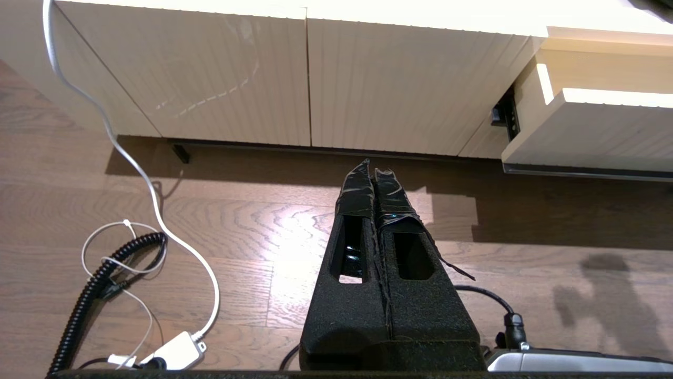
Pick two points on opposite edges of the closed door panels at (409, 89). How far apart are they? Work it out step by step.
Actual size ~ 29.1 cm
Edge pixels: (310, 82), (500, 96)
Size in pixels = sqrt((500 - 310)**2 + (96 - 82)**2) = 191 px
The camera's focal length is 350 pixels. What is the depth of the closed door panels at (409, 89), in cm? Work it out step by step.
Depth = focal length * actual size / size in pixels = 350 * 29.1 / 191 = 53.3 cm
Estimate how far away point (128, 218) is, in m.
0.765
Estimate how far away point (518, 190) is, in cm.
82.5
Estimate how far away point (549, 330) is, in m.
0.709
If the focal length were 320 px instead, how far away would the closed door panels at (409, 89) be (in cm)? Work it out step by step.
Depth = focal length * actual size / size in pixels = 320 * 29.1 / 191 = 48.8 cm
